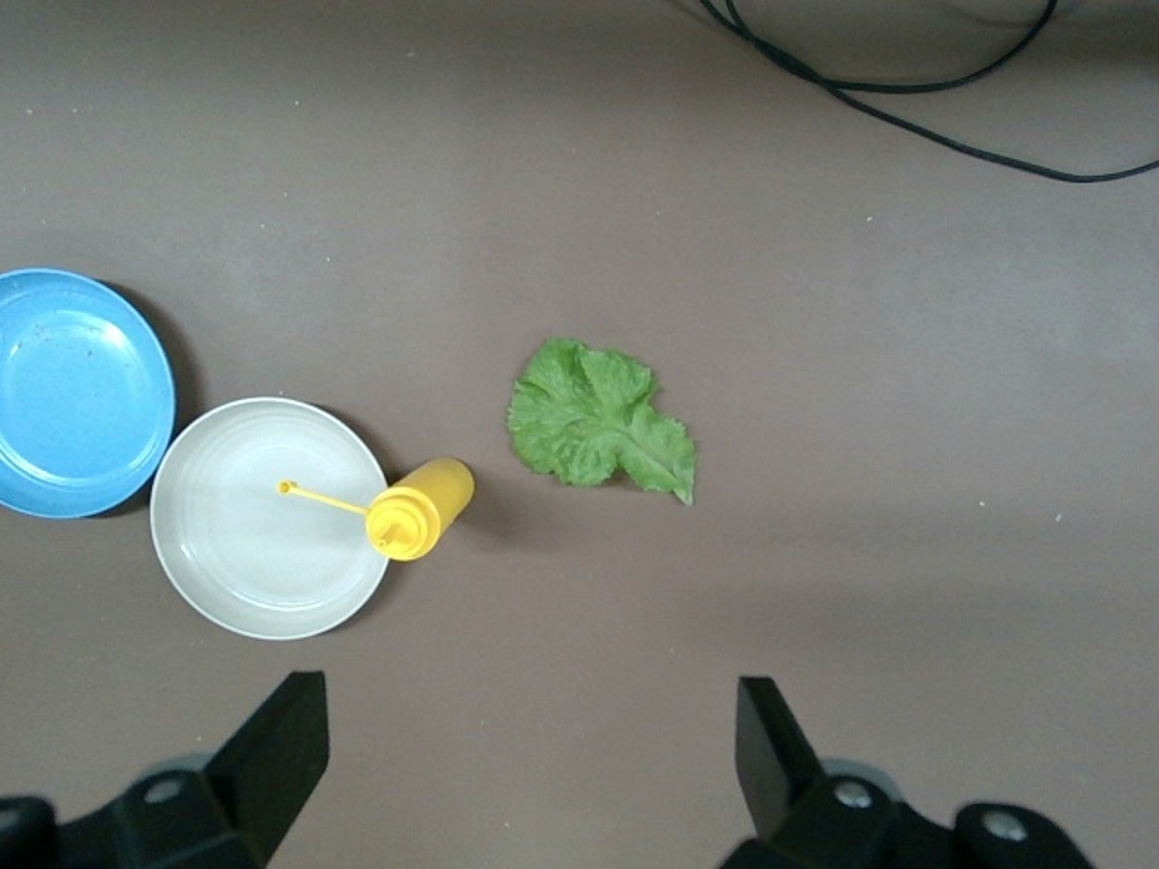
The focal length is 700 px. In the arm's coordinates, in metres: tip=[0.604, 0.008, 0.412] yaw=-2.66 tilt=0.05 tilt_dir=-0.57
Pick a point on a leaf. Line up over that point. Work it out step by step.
Leaf: at (585, 420)
Where the gripper would land: (578, 477)
Offset right in the picture: about 0.006 m
Offset up in the picture: about 0.044 m
Picture right, in the arm's axes = (cos(yaw), sin(yaw)) = (cos(-2.66), sin(-2.66)) = (-0.886, -0.463)
Picture up, in the arm's axes = (-sin(yaw), cos(yaw)) = (0.463, -0.886)
Move = offset right * picture right + offset up * picture up = 0.006 * (-0.886, -0.463) + 0.044 * (0.463, -0.886) = (0.015, -0.042) m
Target = tip + move = (0.604, 0.008) + (0.015, -0.042) = (0.619, -0.034) m
Distance to move = sqrt(0.015^2 + (-0.042)^2) = 0.045 m
Lined up before the move (within 0.02 m)? 0.045 >= 0.02, so no
